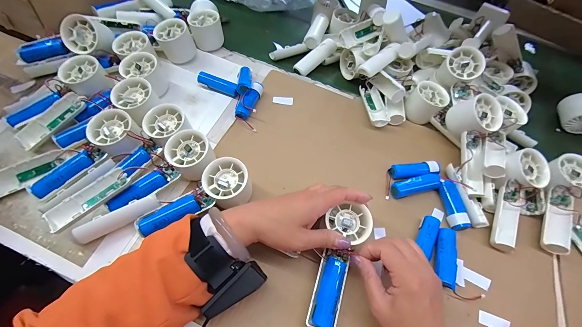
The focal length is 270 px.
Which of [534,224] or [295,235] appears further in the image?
[534,224]

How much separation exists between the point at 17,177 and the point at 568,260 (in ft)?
2.490

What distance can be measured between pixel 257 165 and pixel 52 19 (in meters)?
0.430

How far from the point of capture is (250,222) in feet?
0.938

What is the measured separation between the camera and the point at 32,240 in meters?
0.337

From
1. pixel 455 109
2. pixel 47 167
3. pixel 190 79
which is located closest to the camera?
pixel 47 167

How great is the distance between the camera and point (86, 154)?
1.230ft

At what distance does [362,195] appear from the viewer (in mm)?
330

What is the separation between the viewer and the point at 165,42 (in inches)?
18.64

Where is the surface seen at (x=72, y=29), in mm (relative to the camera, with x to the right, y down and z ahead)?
(-344, -210, 430)

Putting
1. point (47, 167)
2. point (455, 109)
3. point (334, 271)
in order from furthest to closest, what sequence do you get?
point (455, 109) → point (47, 167) → point (334, 271)

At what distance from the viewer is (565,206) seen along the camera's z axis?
0.400 metres

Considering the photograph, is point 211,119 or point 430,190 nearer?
point 430,190

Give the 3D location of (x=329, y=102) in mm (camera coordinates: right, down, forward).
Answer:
(71, -113, 500)

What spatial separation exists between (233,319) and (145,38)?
0.456 metres

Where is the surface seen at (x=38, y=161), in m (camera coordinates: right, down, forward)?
(-0.345, -0.003, 0.374)

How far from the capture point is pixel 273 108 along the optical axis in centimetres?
48.1

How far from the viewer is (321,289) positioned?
31.5 cm

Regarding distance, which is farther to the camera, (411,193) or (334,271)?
(411,193)

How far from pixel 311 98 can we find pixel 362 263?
0.996ft

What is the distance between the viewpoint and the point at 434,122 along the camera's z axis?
0.464 metres

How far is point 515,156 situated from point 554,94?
1.145ft

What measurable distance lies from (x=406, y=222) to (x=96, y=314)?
369 mm
